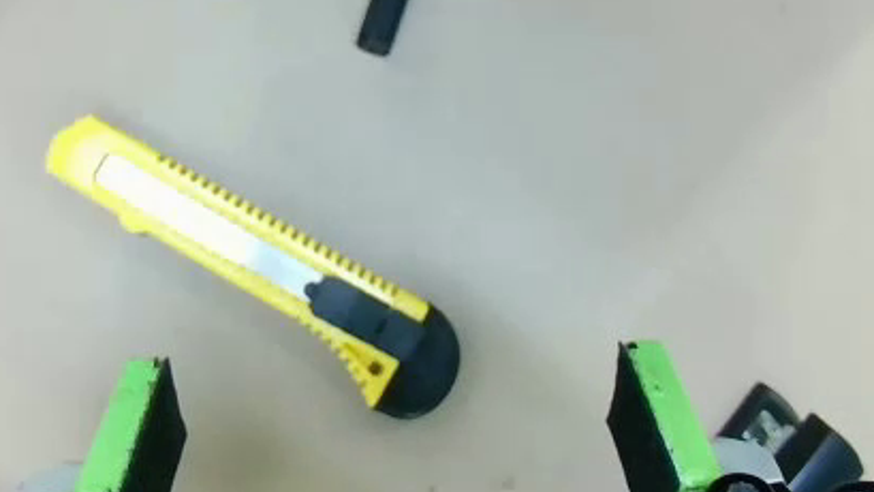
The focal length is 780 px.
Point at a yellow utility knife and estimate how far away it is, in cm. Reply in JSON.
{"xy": [394, 343], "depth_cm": 23.5}
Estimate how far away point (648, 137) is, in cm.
26.4
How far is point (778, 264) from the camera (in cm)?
26.6
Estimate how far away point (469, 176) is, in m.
0.255
